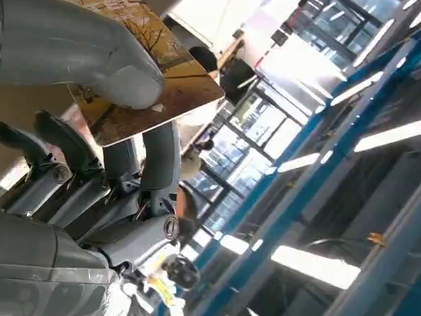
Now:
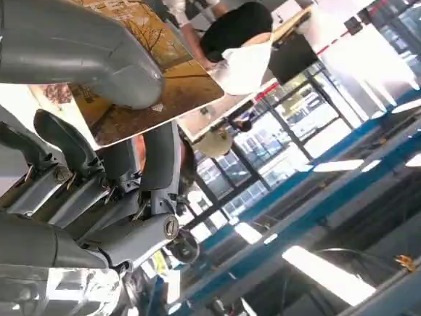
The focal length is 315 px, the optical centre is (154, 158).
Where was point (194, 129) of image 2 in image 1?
hidden
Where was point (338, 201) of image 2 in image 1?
[307, 195]
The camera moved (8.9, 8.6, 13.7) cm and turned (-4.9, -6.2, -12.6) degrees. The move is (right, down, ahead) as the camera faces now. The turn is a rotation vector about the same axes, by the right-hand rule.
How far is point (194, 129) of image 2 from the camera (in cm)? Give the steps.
Match in image 1: hidden, so can't triangulate
Estimated depth ≈ 257.1 cm
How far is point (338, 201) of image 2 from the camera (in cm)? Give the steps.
Match in image 1: (307, 195)
Lens distortion: small
Corrected for the turn = (307, 195) rotated by (4.9, 6.2, 12.6) degrees = (340, 207)
Disparity in y = 207 − 201 = 6 px, too small to triangulate
Estimated depth ≈ 310.5 cm
